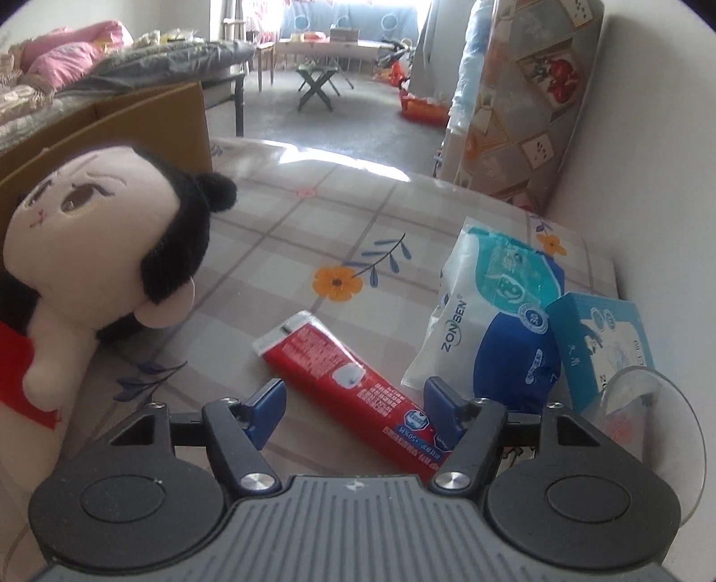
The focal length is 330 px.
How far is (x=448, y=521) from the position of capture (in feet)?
0.151

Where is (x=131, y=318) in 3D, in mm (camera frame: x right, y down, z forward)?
(-123, 6, 152)

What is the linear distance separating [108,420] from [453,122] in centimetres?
91.9

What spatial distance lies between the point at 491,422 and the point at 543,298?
0.125 meters

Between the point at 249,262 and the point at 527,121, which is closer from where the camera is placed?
the point at 249,262

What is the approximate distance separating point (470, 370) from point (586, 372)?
6.4 centimetres

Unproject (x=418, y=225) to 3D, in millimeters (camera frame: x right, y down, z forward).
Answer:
(53, -71, 284)

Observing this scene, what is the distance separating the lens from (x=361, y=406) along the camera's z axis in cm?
15.1

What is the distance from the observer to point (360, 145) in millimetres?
1485

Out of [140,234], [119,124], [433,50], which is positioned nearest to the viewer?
[140,234]

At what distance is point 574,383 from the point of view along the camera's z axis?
0.144m

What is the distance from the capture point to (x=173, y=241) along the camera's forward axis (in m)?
0.147

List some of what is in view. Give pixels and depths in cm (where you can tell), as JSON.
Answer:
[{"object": "cardboard box", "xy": [148, 117], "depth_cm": 22.8}, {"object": "wipes pack", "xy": [488, 323], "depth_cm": 16.1}, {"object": "red tube", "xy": [340, 381], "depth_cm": 16.2}, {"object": "clear glass", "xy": [649, 417]}, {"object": "light blue carton", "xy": [600, 340], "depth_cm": 14.8}]

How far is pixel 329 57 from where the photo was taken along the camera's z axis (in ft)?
6.305

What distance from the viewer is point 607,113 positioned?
1.116 feet

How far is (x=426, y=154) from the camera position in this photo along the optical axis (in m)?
1.495

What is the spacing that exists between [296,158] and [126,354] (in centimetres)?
28.6

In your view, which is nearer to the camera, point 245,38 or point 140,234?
point 140,234
